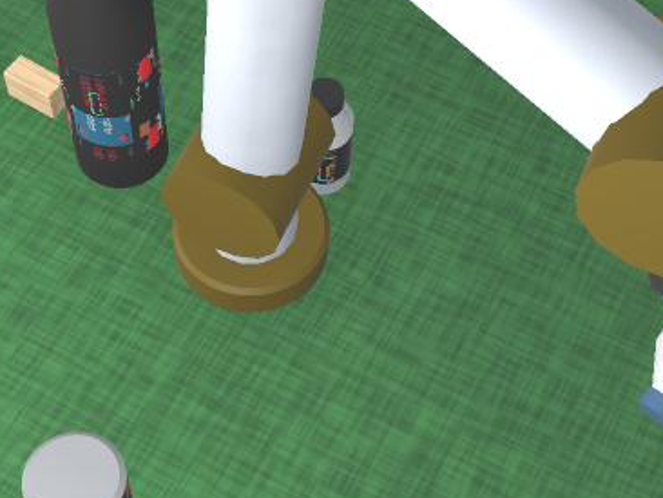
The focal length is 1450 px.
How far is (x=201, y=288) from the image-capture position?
1.117m

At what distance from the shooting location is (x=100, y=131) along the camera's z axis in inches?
43.97

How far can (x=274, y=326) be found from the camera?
1123 mm

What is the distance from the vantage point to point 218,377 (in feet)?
3.607

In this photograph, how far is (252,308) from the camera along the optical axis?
111.9cm

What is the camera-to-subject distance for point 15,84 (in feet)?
3.959

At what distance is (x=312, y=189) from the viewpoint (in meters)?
1.150

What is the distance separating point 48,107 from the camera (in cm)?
120.7

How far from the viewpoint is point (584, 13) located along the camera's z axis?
0.691 metres
